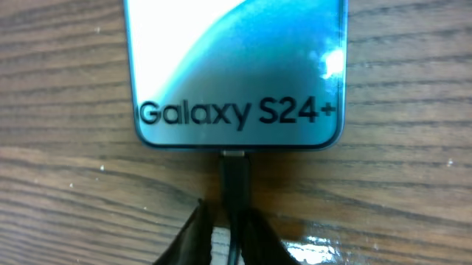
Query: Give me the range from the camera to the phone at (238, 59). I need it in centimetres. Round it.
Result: Roughly 8 cm from the viewpoint.
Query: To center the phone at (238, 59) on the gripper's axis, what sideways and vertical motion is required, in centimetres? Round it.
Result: Translate 0 cm right and 6 cm up.
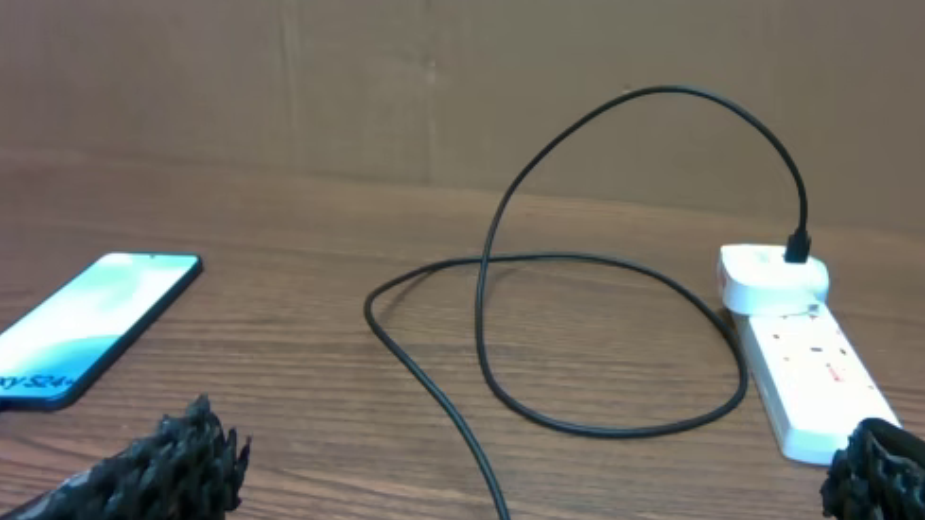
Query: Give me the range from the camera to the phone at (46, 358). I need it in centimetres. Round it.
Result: Roughly 36 cm from the viewpoint.
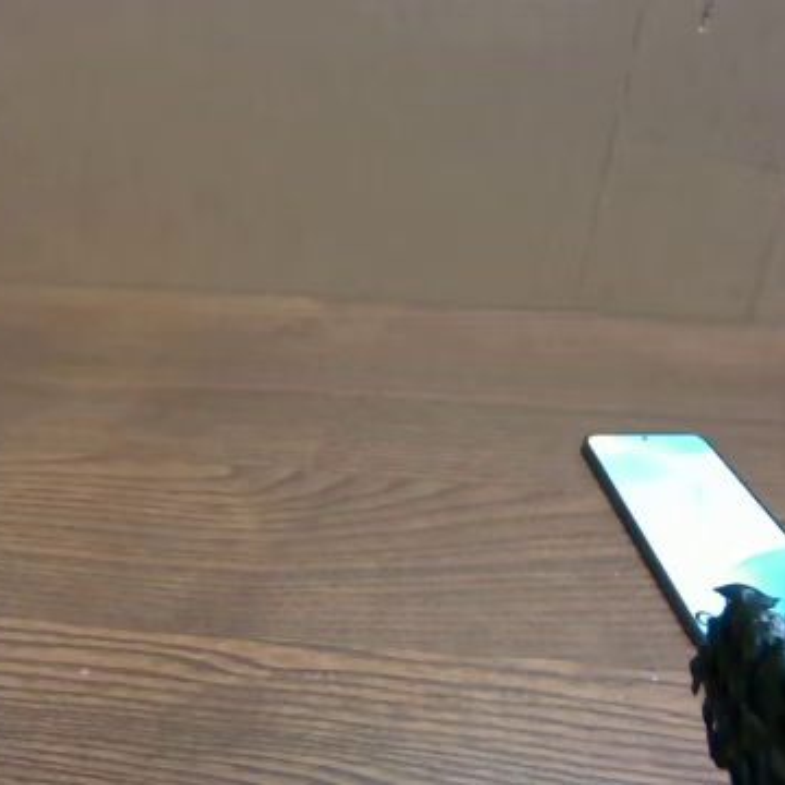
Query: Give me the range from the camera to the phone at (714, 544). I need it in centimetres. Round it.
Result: Roughly 34 cm from the viewpoint.
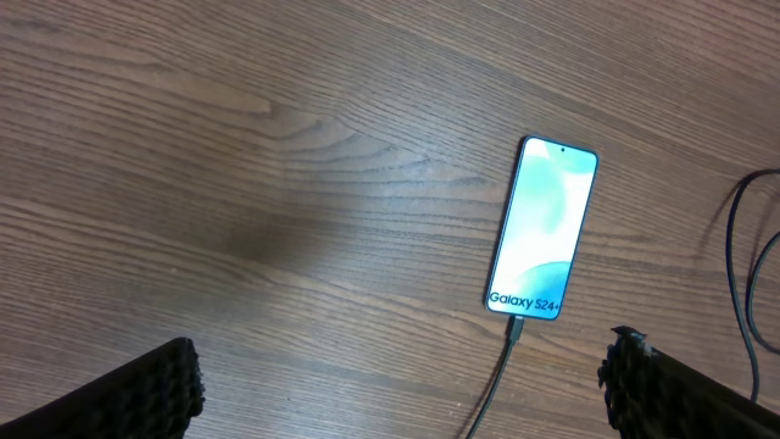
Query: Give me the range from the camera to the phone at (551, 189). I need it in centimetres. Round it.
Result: Roughly 34 cm from the viewpoint.
